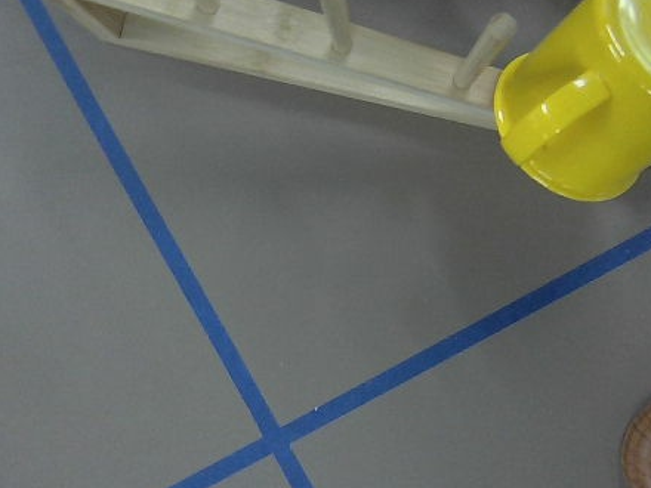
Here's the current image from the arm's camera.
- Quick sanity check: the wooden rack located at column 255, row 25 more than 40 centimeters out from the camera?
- No
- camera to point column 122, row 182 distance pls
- Roughly 36.4 centimeters
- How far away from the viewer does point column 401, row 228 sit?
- Roughly 35.6 centimeters
